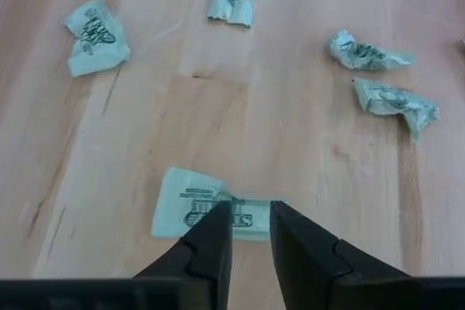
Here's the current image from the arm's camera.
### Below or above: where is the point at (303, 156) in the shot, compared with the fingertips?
Above

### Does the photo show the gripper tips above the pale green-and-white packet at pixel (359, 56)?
No

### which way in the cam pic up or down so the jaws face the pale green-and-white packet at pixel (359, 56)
Up

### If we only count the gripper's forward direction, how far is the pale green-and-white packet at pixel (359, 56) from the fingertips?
9.8 centimetres

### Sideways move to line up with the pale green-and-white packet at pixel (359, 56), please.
Right 6.7 centimetres

